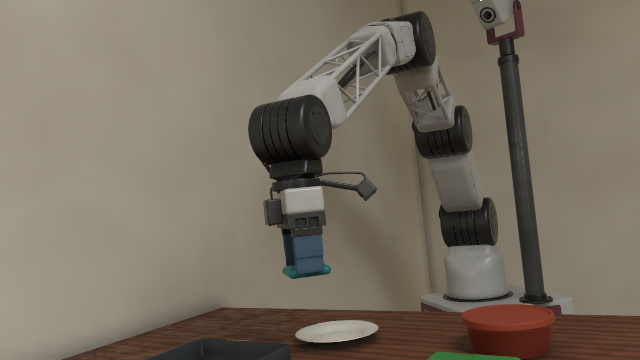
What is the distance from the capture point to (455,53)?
8.109 feet

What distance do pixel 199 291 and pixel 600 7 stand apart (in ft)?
6.366

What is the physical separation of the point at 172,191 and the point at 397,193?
1.302 meters

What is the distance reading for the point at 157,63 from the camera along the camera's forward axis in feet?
3.999

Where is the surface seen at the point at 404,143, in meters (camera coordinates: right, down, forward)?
(0.389, -0.168, 2.462)

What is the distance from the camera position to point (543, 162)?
228.3 centimetres

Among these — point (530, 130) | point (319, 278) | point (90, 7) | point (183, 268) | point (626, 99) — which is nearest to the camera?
point (90, 7)

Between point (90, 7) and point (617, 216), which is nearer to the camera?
point (90, 7)

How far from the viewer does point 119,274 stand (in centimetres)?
107.2

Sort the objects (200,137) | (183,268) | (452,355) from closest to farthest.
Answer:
(452,355), (183,268), (200,137)

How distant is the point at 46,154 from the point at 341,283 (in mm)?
1107

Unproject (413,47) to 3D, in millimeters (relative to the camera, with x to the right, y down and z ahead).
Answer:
(208, -295, 1190)

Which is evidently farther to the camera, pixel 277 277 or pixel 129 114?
pixel 277 277

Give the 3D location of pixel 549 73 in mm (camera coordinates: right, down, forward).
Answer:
(973, -452, 2266)

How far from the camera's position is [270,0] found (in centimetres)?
164.2

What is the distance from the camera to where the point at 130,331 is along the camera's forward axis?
108.0 cm

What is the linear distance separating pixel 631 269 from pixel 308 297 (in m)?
1.358

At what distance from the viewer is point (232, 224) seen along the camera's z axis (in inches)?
54.34

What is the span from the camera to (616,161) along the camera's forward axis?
214.2 cm

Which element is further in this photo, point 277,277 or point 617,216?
point 617,216

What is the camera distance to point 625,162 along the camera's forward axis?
2.126 metres

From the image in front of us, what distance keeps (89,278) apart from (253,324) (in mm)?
328

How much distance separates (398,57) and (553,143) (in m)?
1.429
